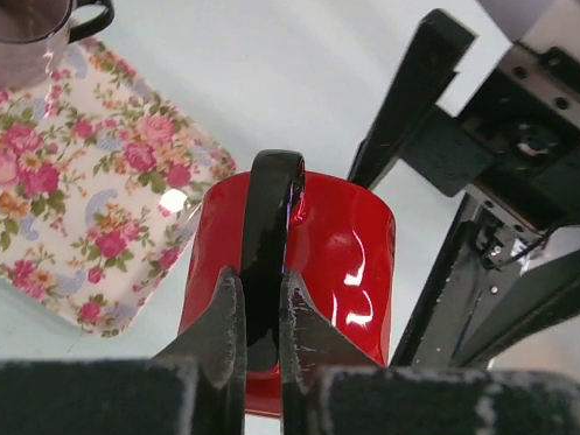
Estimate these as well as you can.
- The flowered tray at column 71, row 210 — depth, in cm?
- Approximately 39.0 cm.
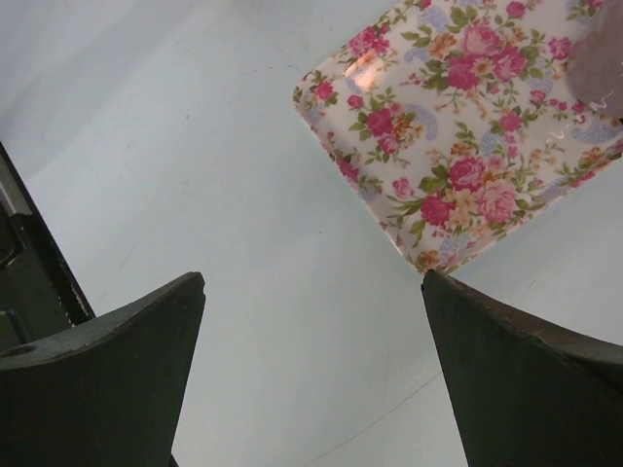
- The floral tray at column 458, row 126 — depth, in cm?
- Approximately 32.3 cm.
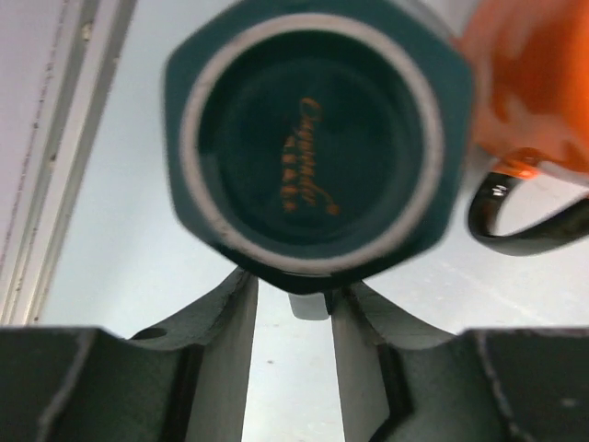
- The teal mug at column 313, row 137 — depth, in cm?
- Approximately 8.0 cm.
